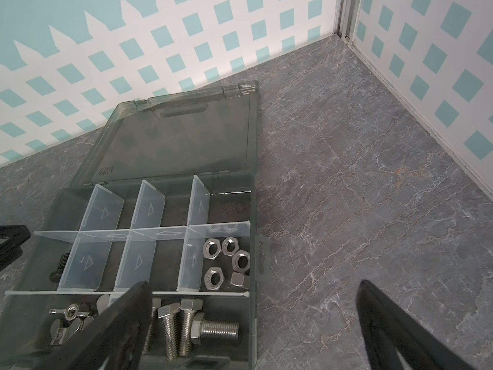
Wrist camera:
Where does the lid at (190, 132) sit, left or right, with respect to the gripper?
left
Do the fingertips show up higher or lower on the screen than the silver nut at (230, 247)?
lower
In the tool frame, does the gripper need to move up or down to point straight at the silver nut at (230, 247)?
down
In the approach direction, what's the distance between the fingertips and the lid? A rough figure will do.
32 cm
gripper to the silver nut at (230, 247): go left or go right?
left
